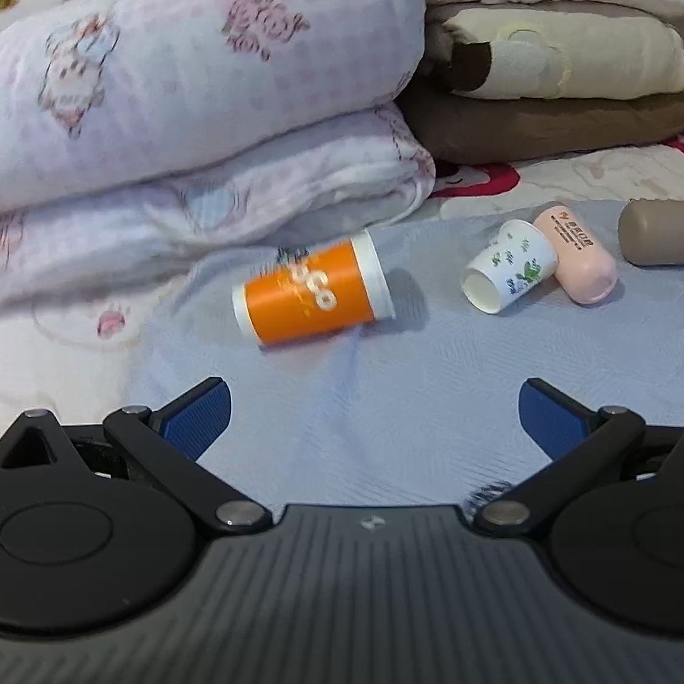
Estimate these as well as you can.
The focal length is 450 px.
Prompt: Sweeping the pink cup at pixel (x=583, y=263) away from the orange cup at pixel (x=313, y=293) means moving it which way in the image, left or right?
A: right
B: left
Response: A

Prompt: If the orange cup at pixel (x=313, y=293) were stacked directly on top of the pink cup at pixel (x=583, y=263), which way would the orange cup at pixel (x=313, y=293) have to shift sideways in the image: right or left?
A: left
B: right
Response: B

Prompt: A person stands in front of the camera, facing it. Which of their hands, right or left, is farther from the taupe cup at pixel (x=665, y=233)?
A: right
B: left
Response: A

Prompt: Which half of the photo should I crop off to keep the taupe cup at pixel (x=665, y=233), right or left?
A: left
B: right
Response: A

